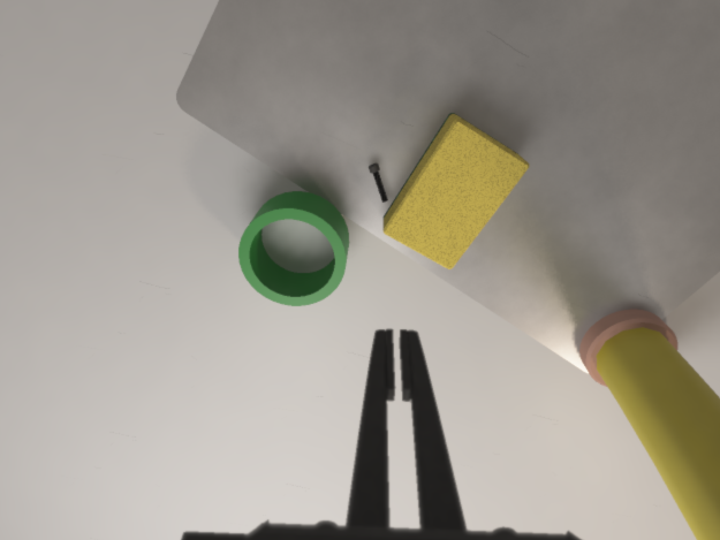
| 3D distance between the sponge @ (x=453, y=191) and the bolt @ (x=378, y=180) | 69mm |
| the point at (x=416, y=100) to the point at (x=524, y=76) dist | 89mm |
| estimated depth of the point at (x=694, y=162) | 406mm |
